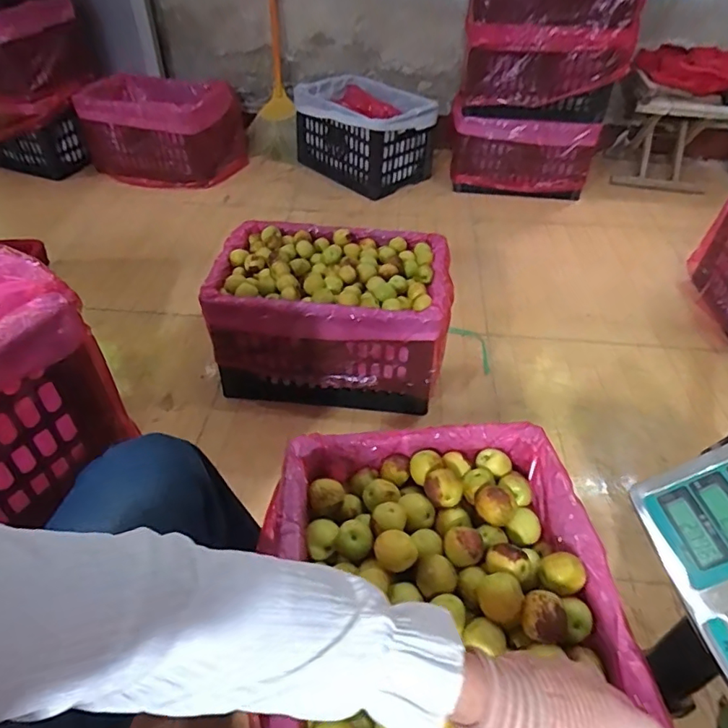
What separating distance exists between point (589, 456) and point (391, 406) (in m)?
0.39

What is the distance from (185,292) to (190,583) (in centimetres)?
117.7

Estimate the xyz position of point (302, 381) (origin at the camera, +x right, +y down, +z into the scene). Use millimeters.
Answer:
(-127, 36, 1098)

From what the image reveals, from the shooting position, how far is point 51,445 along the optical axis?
0.60 m

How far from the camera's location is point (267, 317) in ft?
3.17

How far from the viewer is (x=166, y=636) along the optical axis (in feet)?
0.94

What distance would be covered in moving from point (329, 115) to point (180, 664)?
1.92 meters

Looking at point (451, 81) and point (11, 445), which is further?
point (451, 81)

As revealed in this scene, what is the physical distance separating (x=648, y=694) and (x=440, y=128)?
206.5cm

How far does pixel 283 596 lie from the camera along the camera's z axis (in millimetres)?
310

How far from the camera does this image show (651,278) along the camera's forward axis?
1485 millimetres

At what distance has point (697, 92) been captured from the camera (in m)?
1.79

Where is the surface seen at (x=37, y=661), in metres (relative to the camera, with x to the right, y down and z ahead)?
(-0.146, 0.133, 0.238)

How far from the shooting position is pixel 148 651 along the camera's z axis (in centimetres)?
28.3

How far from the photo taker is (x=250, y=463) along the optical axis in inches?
41.00

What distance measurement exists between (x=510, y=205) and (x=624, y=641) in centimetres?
166.1

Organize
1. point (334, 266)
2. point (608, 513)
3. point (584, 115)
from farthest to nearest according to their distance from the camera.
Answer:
point (584, 115) > point (334, 266) > point (608, 513)

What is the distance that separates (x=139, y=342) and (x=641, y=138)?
2.02 metres

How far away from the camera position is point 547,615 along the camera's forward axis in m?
0.46

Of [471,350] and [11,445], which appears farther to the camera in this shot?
[471,350]

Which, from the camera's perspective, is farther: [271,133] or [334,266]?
[271,133]

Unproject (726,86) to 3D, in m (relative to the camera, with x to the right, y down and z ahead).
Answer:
(1.182, -0.906, 1.737)

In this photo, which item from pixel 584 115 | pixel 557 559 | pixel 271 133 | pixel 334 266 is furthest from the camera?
pixel 271 133
